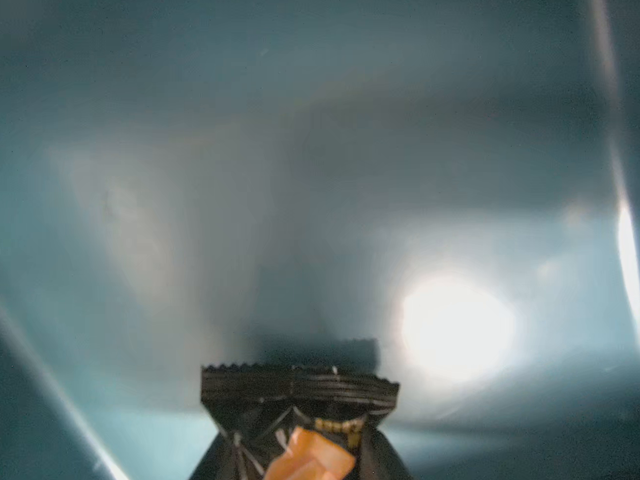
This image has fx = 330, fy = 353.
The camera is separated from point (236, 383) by 0.091 m.
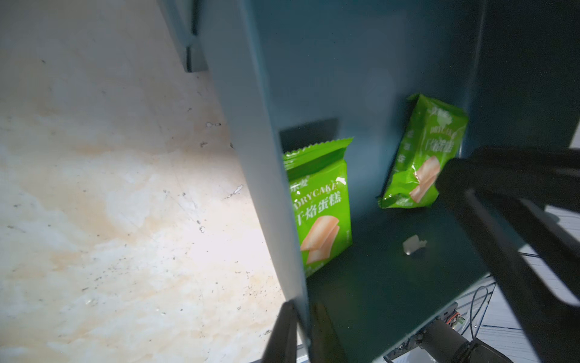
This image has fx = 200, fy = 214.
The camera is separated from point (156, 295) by 0.167 m.
